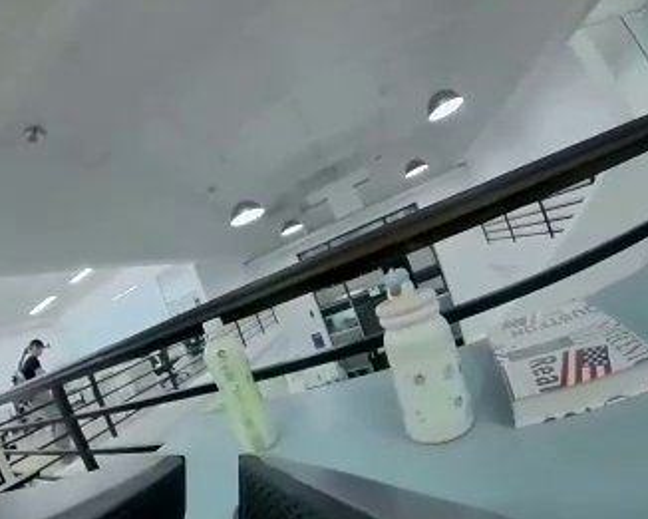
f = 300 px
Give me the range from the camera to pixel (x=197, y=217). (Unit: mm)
5375 mm

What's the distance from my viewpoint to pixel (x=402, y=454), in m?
0.32 m

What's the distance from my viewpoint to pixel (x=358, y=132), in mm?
5980 mm

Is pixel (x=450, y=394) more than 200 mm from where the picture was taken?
yes

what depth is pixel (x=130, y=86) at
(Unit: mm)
2607 mm

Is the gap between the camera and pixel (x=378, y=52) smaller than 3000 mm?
no

